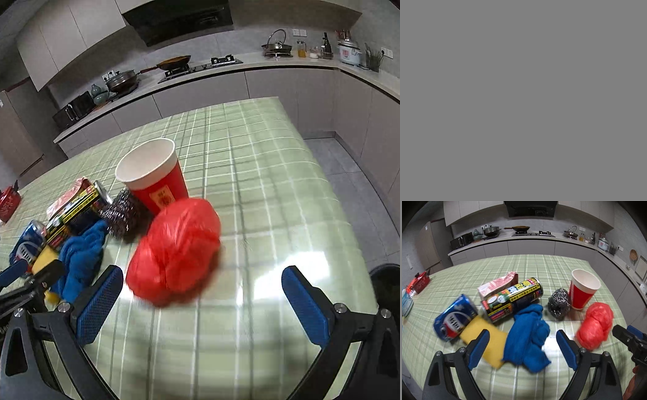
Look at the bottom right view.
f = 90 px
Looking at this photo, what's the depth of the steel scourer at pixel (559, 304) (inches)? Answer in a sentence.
In this image, the depth of the steel scourer at pixel (559, 304) is roughly 6.8 in.
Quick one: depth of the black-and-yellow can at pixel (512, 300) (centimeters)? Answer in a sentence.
In camera coordinates, the black-and-yellow can at pixel (512, 300) has a depth of 17.8 cm.
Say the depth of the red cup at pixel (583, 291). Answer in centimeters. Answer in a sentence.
The red cup at pixel (583, 291) sits 15.2 cm from the camera.
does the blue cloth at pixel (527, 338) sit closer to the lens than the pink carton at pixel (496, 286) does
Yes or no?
yes
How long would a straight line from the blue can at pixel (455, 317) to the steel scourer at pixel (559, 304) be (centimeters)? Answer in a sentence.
distance from the blue can at pixel (455, 317) to the steel scourer at pixel (559, 304) is roughly 20.8 cm
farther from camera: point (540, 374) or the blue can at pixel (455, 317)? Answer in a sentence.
Between point (540, 374) and the blue can at pixel (455, 317), the more distant from the lens is the blue can at pixel (455, 317).
